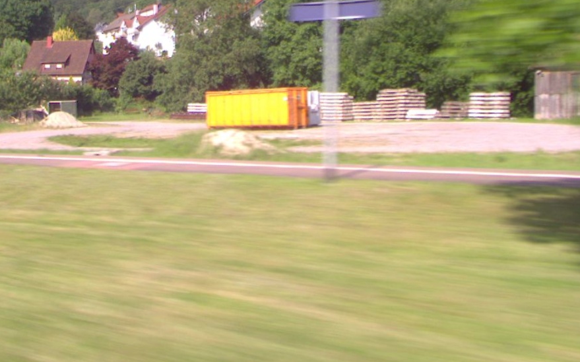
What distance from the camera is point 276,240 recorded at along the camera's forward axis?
8.83 m

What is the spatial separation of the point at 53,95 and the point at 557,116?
45.7 m

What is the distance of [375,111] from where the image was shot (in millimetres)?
59527

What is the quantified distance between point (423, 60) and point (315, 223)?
55322 mm

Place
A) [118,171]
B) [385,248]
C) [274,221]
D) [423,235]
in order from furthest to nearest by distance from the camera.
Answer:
1. [118,171]
2. [274,221]
3. [423,235]
4. [385,248]

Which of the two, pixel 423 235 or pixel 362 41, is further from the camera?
pixel 362 41

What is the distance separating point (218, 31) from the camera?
76.6 meters

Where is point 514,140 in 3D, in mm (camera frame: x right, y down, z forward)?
(10392, -1917, 32290)

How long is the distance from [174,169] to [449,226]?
5785 mm

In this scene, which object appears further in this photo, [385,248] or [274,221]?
[274,221]

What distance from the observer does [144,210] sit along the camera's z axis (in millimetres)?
10873

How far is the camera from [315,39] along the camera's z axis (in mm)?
74545

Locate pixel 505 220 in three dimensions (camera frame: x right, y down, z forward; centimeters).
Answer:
(296, 51, 967)

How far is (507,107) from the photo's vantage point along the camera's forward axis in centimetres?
5135

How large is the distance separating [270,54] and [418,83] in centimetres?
1951

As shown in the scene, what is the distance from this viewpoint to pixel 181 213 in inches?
418

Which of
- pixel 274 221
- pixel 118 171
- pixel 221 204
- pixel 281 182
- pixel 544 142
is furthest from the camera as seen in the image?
pixel 544 142

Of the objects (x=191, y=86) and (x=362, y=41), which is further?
(x=191, y=86)

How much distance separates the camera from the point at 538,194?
10132 millimetres

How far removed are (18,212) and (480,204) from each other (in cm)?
763

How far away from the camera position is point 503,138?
1315 inches

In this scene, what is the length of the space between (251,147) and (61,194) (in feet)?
36.5

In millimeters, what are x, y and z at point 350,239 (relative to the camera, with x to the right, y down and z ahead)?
(782, 743, 9042)
